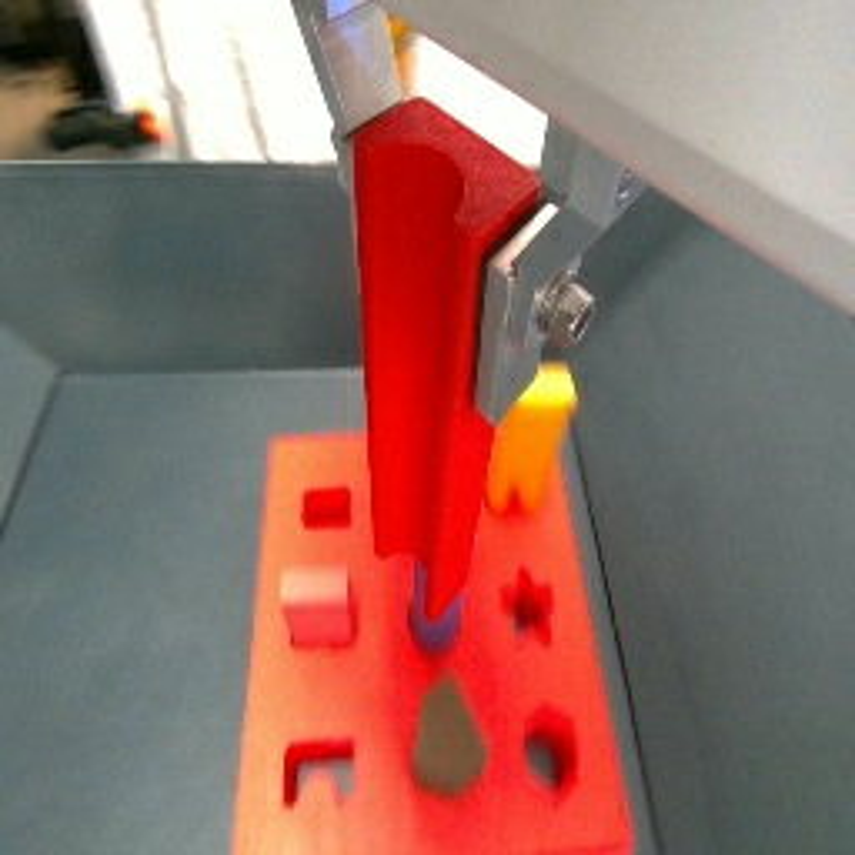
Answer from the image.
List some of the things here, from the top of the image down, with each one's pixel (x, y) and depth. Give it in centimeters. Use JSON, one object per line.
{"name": "yellow plastic block", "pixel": [529, 435], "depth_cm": 34.3}
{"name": "red shape sorting board", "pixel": [325, 736], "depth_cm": 31.9}

